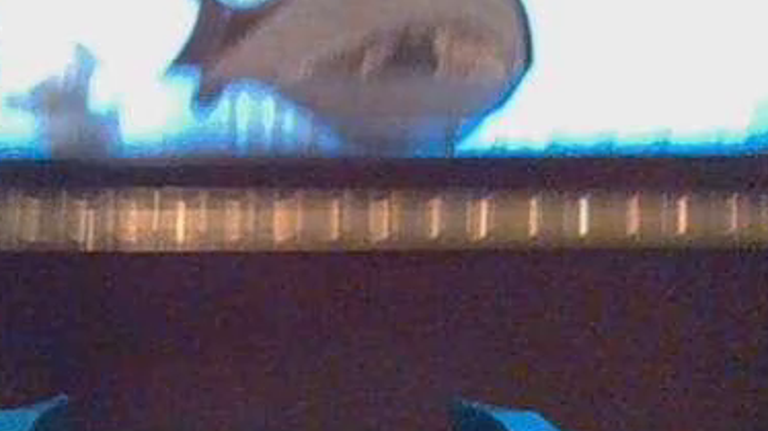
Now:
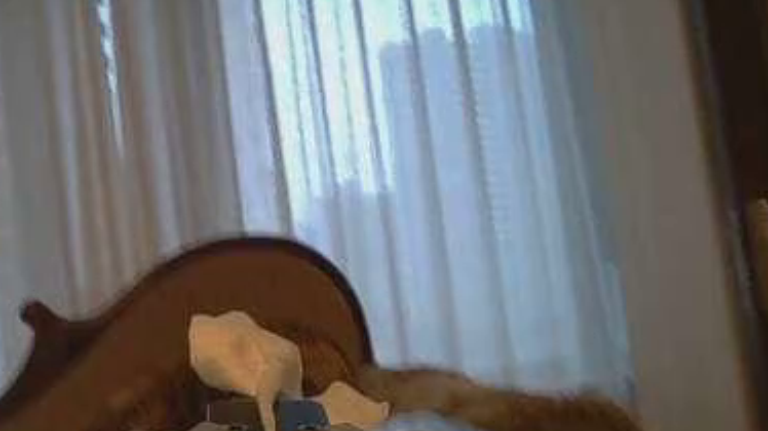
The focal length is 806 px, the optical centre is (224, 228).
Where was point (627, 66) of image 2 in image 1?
out of view
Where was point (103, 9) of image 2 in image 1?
out of view
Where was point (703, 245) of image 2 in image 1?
out of view
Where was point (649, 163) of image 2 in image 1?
out of view
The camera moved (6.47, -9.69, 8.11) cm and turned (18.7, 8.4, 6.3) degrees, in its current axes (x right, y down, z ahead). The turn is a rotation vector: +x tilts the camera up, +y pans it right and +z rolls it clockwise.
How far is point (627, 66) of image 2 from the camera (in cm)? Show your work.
Match in image 1: out of view, so can't triangulate
Estimated depth ≈ 199.6 cm
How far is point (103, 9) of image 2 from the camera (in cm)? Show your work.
Match in image 1: out of view, so can't triangulate
Estimated depth ≈ 256.7 cm
